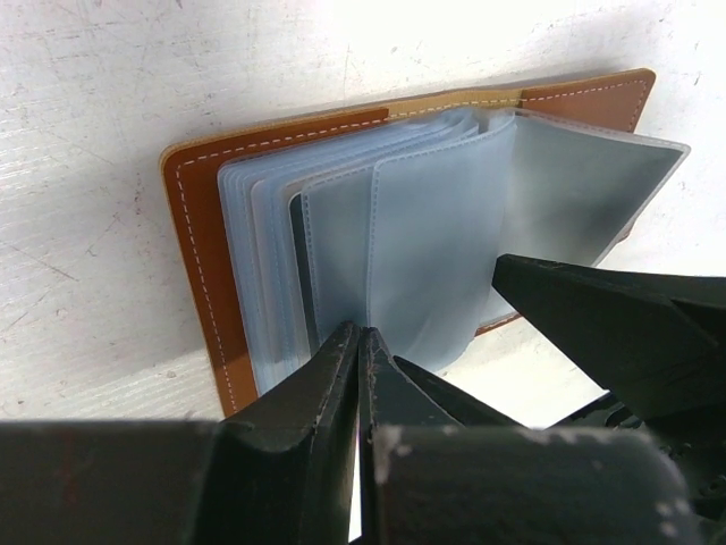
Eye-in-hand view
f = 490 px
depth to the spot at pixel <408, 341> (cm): 16.6
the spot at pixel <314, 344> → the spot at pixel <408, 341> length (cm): 3.6
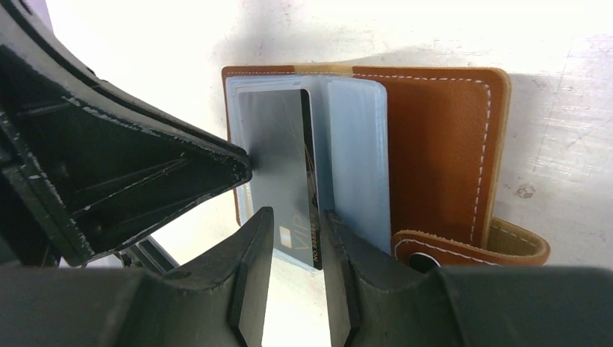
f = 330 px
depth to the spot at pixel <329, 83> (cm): 13.2
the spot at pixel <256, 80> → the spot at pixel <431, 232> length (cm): 10.4
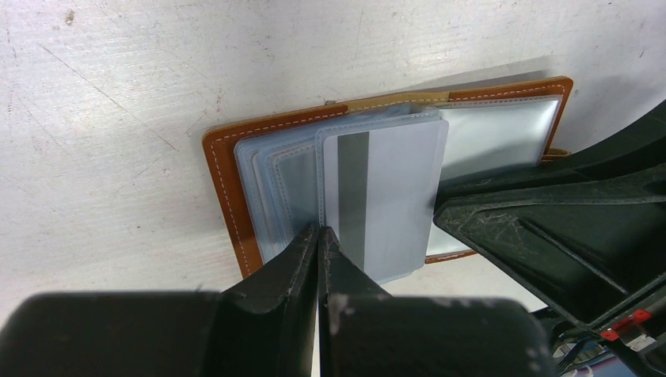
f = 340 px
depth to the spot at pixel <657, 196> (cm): 12.4
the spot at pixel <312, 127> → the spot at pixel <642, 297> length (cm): 14.7
